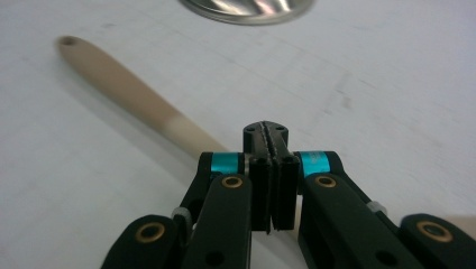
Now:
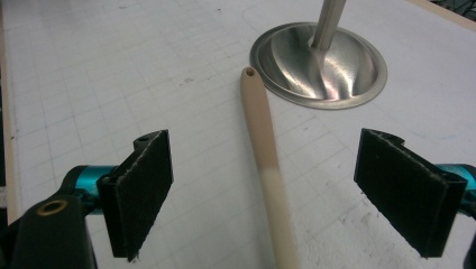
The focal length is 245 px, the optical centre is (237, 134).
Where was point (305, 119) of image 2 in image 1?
[256, 35]
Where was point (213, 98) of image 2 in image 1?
[147, 35]
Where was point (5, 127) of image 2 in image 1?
out of view
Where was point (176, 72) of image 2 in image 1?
[90, 19]
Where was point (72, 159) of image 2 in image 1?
out of view
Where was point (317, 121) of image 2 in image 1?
[268, 35]
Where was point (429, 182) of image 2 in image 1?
on the gripper
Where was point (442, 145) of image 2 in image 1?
[382, 32]
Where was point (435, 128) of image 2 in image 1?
[371, 21]
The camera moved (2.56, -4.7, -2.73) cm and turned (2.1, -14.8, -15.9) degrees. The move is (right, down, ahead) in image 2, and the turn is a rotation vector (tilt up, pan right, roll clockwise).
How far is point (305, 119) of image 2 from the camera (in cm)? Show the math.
Match in image 1: (256, 35)
Lens distortion: small
Without the rotation = (256, 35) rotated by (-2.1, 14.8, 15.9) degrees = (348, 57)
Disparity in y = 57 - 119 = -62 px
Pixels from centre = 57 - 134 = -77 px
Depth = (focal length * move down - pixels from centre * move ahead) / disparity = (245 * (-4.7) - (-77) * (-2.73)) / (-62) = (-1151.5 - 210.21) / (-62) = -1361.71 / (-62) = 22.0 cm
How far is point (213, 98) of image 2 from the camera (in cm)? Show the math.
Match in image 1: (147, 35)
Lens distortion: small
Without the rotation = (147, 35) rotated by (-2.1, 14.8, 15.9) degrees = (241, 38)
Disparity in y = 38 - 98 = -60 px
Pixels from centre = 38 - 134 = -96 px
Depth = (focal length * move down - pixels from centre * move ahead) / disparity = (245 * (-4.7) - (-96) * (-2.73)) / (-60) = (-1151.5 - 262.08) / (-60) = -1413.58 / (-60) = 23.6 cm
